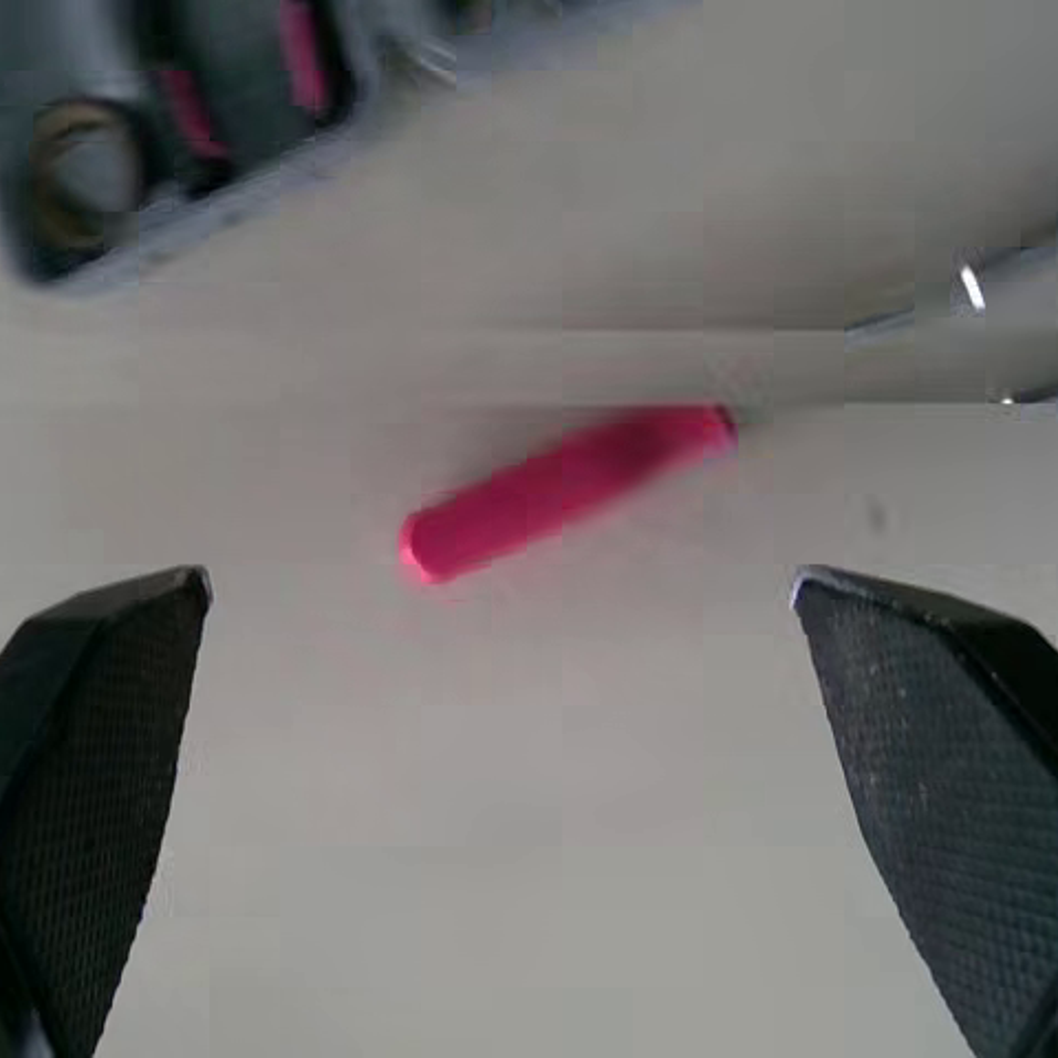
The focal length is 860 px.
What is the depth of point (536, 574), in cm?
22.9
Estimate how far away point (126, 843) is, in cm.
7.5
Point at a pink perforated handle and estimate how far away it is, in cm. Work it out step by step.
Location: (560, 486)
Edge pixels: (405, 559), (723, 408)
Apparent size = √((723 - 405)² + (559 - 408)²) = 352 px
True size ≈ 9.0 cm
Distance from the camera = focal length · true size / apparent size = 860 · 9.0 / 352 = 22.0 cm
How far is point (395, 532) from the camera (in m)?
0.24
